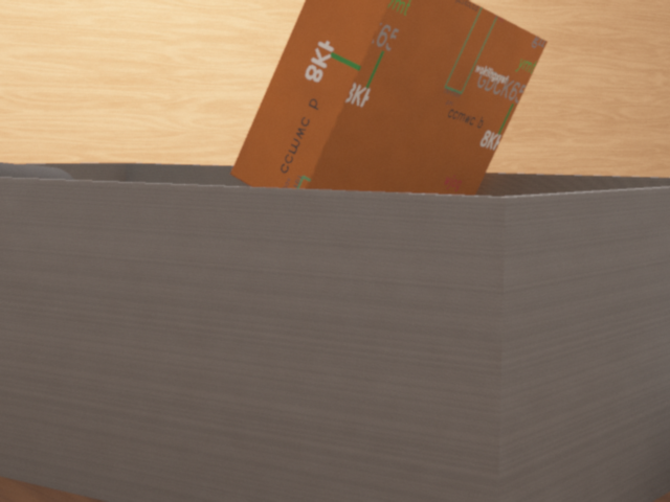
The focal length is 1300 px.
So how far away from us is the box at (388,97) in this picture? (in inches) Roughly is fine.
33
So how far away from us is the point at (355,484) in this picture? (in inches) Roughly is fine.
24
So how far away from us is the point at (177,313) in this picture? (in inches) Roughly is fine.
26
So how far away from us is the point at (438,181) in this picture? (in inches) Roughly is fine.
37
